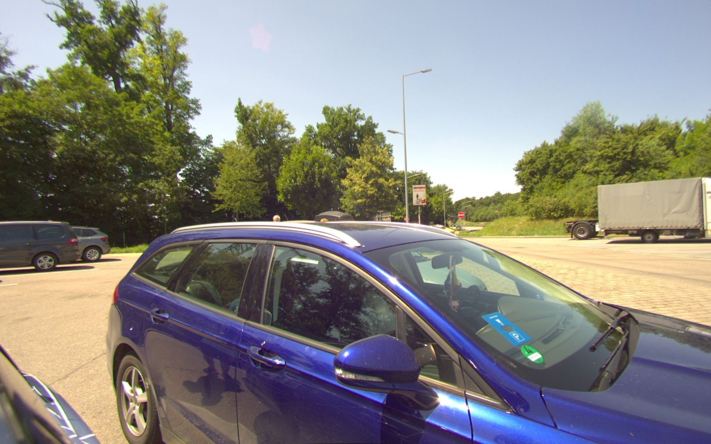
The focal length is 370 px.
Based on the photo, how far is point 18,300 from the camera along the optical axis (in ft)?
25.6

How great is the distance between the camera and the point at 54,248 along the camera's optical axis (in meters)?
12.8

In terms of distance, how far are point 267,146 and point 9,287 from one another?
39513 mm

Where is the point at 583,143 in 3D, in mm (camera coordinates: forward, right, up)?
(44009, 27739, 9000)

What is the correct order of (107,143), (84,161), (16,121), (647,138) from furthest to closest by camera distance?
(647,138) → (107,143) → (84,161) → (16,121)

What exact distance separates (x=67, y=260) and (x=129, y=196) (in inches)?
621

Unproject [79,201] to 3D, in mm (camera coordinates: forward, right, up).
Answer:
(24068, -17632, 1215)

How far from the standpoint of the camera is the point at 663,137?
38.0 metres

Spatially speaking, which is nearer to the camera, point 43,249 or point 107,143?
point 43,249

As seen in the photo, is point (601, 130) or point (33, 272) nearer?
point (33, 272)

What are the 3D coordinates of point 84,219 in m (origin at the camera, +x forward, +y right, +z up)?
(26.74, -19.23, 0.08)

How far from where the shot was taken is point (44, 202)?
2439 centimetres

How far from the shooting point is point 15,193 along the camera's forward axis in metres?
21.2

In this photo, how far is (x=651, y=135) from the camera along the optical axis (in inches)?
1546

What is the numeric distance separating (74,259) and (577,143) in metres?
52.5

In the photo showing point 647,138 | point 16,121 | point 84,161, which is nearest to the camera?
point 16,121

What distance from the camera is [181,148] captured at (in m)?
35.5

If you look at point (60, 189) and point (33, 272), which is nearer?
point (33, 272)

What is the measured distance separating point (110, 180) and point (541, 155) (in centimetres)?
4618

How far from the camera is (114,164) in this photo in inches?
970

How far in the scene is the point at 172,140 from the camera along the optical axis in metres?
34.8

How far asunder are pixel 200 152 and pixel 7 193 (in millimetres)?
21506

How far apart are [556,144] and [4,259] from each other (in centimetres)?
5470
